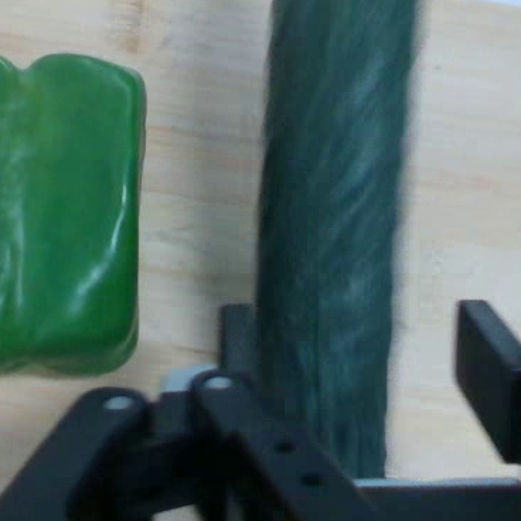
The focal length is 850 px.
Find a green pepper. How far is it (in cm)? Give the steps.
Pixel: (20, 172)
Edge pixels: (13, 366), (23, 71)
Span in pixels = sqrt((23 - 13)**2 + (366 - 71)**2) = 295 px
Physical span ~ 7.4 cm
Distance from the camera = focal length * physical span / span in pixels = 850 * 7.4 / 295 = 21.3 cm
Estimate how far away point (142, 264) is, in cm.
27.0
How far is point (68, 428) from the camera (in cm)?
13.1
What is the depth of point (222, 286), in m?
0.271
